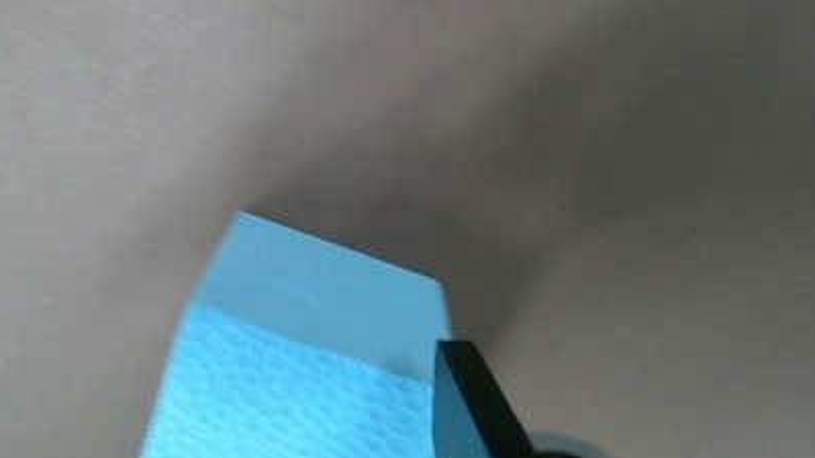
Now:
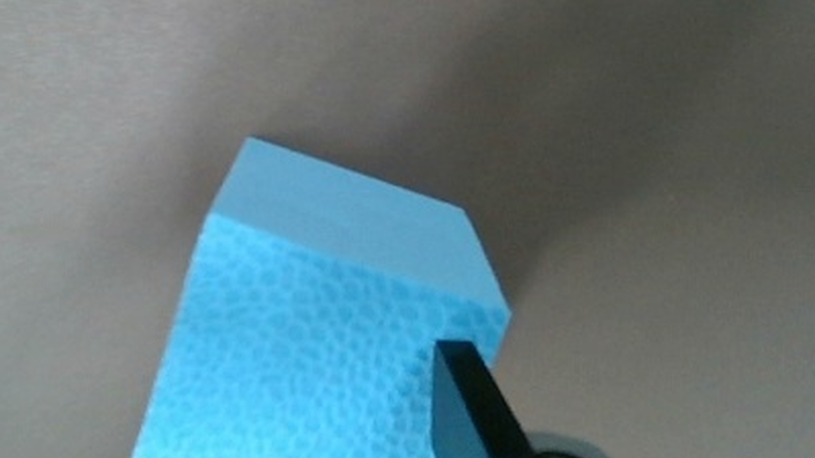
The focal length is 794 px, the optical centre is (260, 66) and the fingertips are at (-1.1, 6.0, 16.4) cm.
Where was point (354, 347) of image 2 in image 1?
[320, 424]
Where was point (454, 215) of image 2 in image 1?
[425, 288]
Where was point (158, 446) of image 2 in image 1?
out of view
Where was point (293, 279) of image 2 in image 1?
[265, 362]
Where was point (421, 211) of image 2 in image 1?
[394, 285]
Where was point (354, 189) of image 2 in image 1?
[331, 265]
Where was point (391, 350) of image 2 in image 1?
[352, 428]
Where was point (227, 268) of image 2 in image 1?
[206, 351]
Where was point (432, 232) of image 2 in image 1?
[400, 308]
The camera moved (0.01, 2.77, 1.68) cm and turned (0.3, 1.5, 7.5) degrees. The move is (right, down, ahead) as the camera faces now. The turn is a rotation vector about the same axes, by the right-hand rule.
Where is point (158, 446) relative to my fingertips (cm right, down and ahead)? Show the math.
Same point in image 1: out of view, so can't triangulate
Depth by eye ~ 15.4 cm
Right of the camera = (x - centre x) * depth / focal length = (158 - 260) * 15.4 / 794 = -2.0 cm
Down from the camera = (y - centre y) * depth / focal length = (446 - 66) * 15.4 / 794 = 7.4 cm
Offset = (right, down, depth) - fingertips = (-2.0, 7.4, 15.4) - (-1.1, 6.0, 16.4) = (-0.9, 1.4, -1.0) cm
Would the fingertips close on that exact spot? maybe
